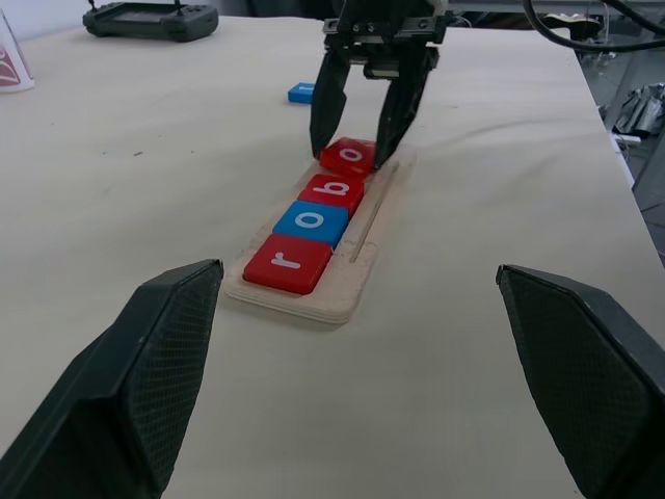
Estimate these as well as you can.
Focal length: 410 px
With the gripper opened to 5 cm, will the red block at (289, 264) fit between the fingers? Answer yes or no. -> Yes.
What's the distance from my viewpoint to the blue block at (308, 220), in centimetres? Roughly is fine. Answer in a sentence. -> From the lens, the blue block at (308, 220) is about 22 cm away.
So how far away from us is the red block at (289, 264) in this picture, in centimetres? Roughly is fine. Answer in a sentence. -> From the viewpoint of this photo, the red block at (289, 264) is 19 cm away.
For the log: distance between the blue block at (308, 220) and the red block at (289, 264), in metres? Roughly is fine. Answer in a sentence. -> The 3D distance between the blue block at (308, 220) and the red block at (289, 264) comes to 0.04 m.
